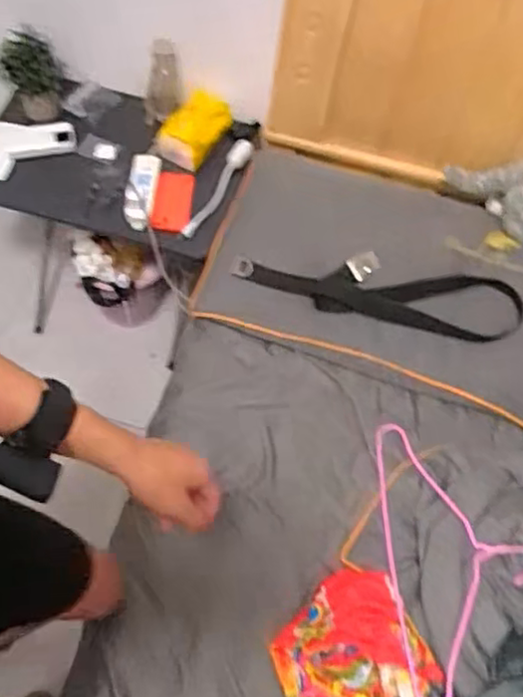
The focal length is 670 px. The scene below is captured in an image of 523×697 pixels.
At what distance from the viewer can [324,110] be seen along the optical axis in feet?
4.712

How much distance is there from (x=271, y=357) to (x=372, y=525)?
1.105 ft

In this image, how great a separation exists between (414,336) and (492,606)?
0.469 meters

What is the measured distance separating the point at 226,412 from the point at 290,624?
0.365 m

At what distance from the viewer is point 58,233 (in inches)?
73.21

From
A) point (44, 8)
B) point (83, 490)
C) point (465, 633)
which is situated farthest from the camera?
point (44, 8)

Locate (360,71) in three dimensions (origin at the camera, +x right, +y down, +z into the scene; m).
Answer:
(0.190, -0.546, 1.350)

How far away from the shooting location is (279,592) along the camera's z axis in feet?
3.366

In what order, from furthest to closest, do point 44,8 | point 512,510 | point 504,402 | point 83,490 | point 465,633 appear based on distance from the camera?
point 44,8, point 83,490, point 504,402, point 512,510, point 465,633

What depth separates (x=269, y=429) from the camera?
3.797 ft

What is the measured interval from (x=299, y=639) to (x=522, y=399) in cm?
57.0

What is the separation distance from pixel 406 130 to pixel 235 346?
624 mm

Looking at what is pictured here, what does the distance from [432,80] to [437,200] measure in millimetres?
228

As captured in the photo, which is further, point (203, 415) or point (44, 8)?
point (44, 8)

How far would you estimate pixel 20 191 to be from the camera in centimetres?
144.4

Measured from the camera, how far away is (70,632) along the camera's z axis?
182.5 cm

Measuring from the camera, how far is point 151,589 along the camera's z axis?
1.032m

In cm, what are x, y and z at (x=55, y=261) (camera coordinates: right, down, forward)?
(-58.9, -24.5, 186.6)

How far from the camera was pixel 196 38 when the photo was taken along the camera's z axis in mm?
1701

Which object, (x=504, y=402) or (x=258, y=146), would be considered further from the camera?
(x=258, y=146)

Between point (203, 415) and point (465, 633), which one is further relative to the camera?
point (203, 415)

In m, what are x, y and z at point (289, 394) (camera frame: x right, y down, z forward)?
(0.046, 0.084, 1.183)

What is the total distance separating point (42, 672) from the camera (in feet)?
5.822
